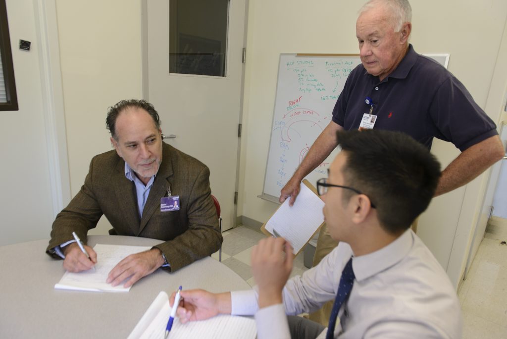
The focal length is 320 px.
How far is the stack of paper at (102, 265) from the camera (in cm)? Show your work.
Edge pixels: (54, 287), (149, 247)
Actual size: about 36.5 cm
Size in the image = sqrt((149 - 54)^2 + (287 - 247)^2) = 103 px
Depth = focal length * actual size / size in the image = 320 * 36.5 / 103 = 113.4 cm
